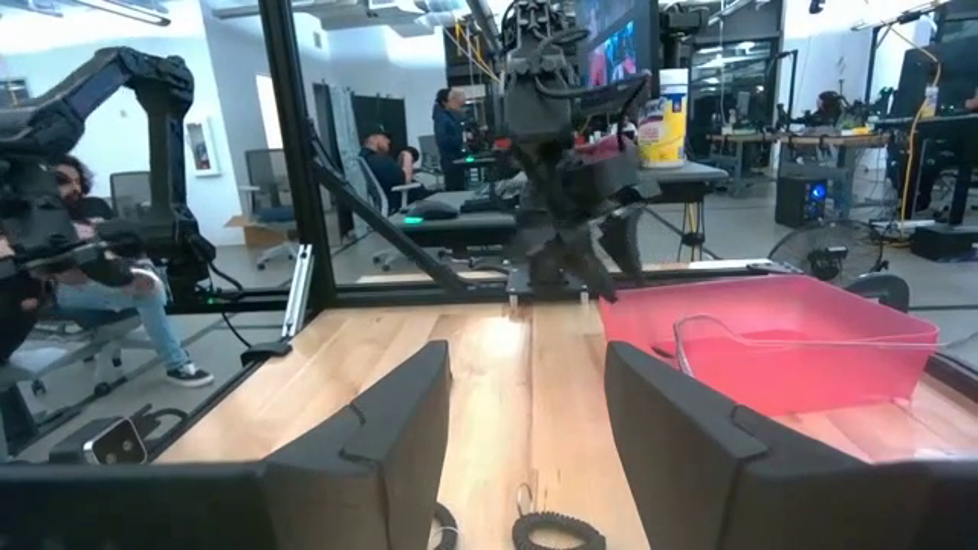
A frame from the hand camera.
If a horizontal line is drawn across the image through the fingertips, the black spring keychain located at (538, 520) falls below it.
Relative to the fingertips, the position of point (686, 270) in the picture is higher.
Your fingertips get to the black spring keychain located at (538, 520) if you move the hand 2.5 cm right, 21.4 cm down and 15.7 cm forward.
